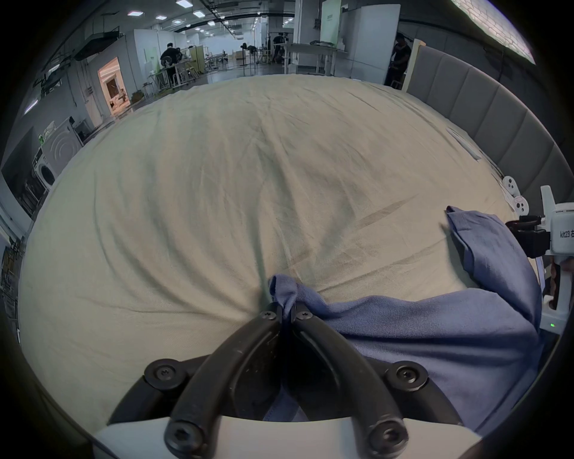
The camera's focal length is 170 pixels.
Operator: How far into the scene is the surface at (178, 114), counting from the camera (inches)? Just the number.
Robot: 9.3
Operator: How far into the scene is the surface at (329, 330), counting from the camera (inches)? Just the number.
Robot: 2.7
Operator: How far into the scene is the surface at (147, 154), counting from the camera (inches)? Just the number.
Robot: 6.4
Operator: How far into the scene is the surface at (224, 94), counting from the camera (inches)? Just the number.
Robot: 11.4
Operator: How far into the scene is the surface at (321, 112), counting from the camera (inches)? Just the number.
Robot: 8.7
